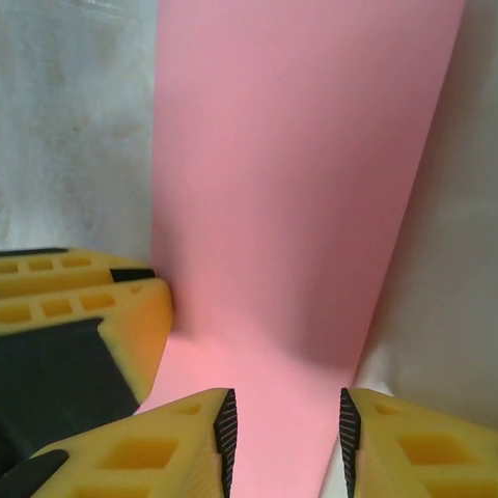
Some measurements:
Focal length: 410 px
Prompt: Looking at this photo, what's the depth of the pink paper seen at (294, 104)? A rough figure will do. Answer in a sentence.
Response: The depth of the pink paper seen at (294, 104) is 0.10 metres.

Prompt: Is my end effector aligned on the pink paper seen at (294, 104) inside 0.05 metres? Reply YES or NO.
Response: NO

